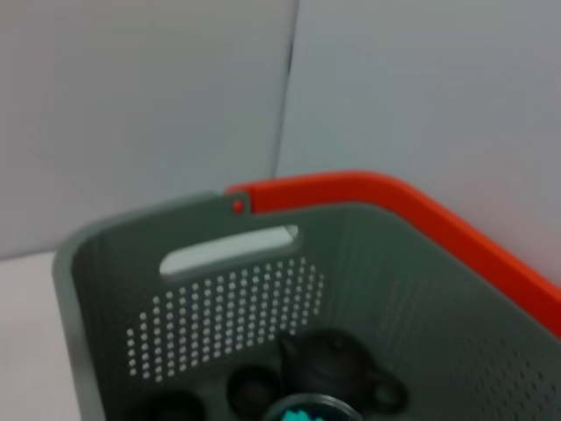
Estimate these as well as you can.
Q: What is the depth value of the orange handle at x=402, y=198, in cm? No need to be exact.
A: 40 cm
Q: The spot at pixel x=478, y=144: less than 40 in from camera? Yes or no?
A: yes
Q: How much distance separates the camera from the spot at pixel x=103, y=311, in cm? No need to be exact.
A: 35 cm
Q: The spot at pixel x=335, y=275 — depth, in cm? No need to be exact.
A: 46 cm
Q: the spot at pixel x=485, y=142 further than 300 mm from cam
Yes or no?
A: yes
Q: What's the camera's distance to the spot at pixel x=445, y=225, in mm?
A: 376 mm
